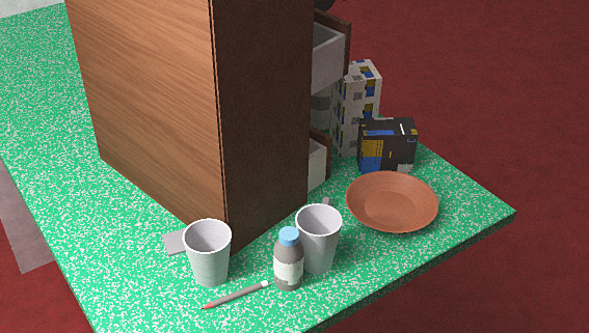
The spot at (242, 147) vs the plate near (392, 201), which is nearer the lens?
The spot at (242, 147)
By what amount is the spot at (311, 193) deeper than the cup near (318, 245)?
8.1 inches
How do the bottle near (289, 259) and the box near (353, 104) compare, which is closer to the camera?
The bottle
So how far away from us is the spot at (269, 228) in this picture?
44.4 inches
